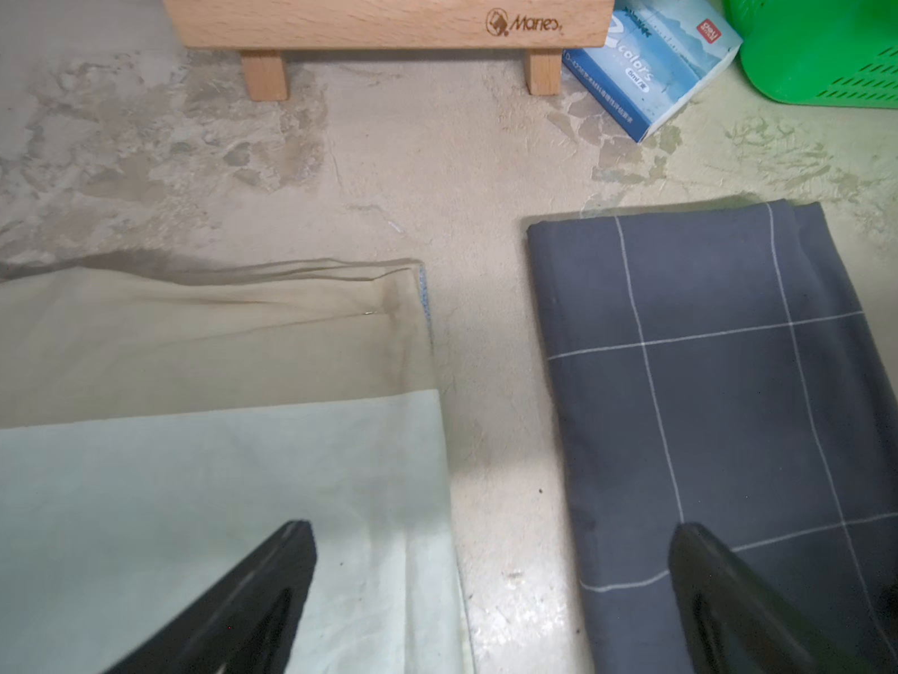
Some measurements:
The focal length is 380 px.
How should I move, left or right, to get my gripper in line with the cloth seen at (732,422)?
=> right
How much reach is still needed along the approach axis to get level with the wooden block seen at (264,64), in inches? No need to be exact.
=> 6in
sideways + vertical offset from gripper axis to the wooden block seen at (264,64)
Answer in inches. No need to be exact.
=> 5in left, 4in up
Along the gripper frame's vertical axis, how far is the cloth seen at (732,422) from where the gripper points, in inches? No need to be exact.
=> 2in down
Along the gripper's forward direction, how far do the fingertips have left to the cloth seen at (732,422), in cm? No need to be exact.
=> 10cm
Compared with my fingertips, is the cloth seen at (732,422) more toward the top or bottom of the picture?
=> top
